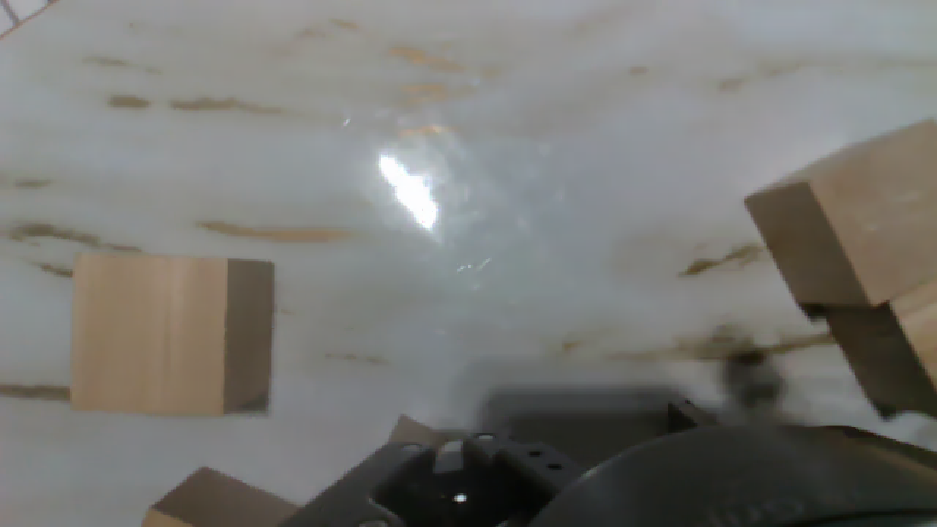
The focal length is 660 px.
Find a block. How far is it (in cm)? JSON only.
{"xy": [170, 312], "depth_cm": 25.3}
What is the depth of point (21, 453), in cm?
30.6
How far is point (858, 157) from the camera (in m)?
0.260
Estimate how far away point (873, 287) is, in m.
0.259
